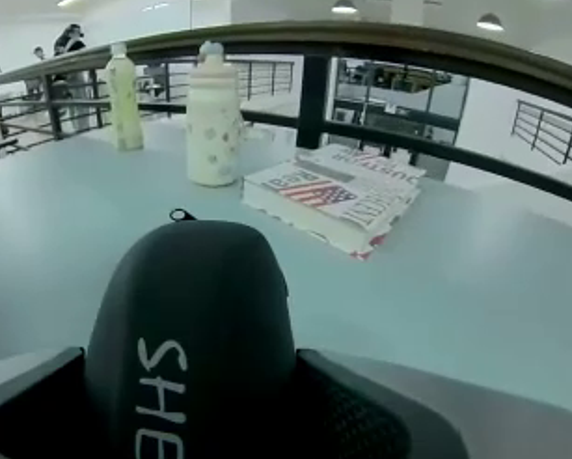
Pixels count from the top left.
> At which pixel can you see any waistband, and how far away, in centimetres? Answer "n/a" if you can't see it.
n/a
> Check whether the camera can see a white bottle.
yes
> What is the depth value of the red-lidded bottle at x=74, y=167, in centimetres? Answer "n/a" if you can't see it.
n/a
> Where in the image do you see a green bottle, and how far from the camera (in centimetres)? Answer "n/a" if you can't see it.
x=123, y=97, 46.1 centimeters
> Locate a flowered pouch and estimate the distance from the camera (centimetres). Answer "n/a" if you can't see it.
n/a
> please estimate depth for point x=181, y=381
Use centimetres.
8.4 centimeters
